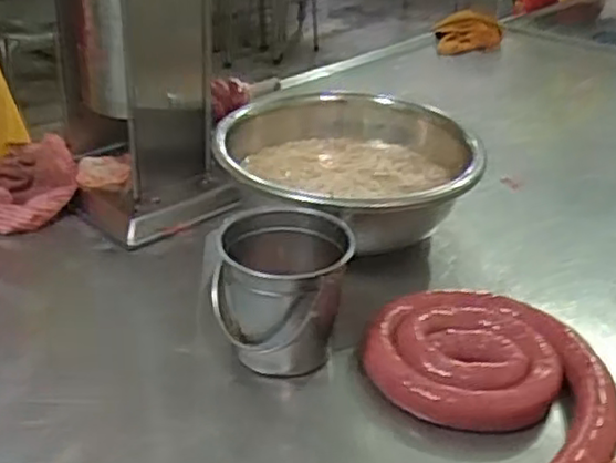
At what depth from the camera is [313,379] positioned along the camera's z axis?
29.38 inches

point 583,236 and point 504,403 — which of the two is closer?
point 504,403

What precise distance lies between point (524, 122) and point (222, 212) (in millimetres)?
720

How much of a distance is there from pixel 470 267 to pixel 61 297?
0.499 meters

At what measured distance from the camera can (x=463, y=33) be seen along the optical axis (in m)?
1.793

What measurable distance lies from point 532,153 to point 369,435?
0.783 m

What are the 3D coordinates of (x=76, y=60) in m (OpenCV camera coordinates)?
(-0.291, -0.212, 0.961)

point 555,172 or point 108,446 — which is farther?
point 555,172

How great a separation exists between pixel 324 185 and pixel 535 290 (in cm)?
30.6

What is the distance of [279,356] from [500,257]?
372 mm

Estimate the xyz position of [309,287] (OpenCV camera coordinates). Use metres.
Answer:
(0.001, 0.054, 0.703)

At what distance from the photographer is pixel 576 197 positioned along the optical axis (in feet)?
3.902

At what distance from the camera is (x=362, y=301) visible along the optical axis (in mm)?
929

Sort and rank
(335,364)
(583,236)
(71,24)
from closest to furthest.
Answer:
(335,364)
(71,24)
(583,236)

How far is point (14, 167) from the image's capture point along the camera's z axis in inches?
41.22

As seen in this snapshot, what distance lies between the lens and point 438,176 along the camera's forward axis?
107.2 cm

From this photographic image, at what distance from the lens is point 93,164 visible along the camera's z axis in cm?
107.3

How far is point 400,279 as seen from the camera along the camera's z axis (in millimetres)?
943

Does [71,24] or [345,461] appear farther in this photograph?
[71,24]

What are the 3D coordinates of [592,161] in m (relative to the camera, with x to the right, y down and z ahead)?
(0.487, -0.116, 1.325)

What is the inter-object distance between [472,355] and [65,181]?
0.627 metres

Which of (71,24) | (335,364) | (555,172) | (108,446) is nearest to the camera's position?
(108,446)

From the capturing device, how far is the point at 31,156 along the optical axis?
1052 millimetres
